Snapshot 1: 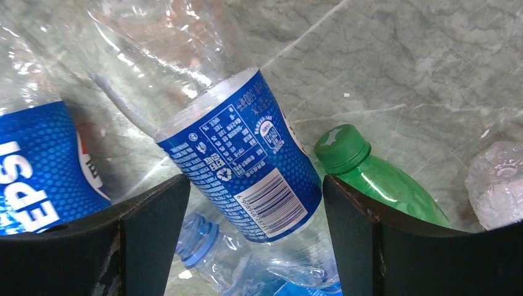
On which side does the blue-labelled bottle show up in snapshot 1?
left

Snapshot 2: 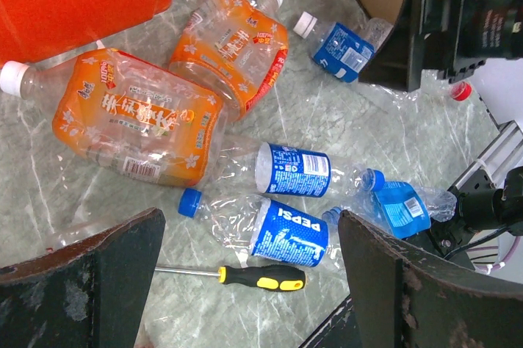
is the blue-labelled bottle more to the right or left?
right

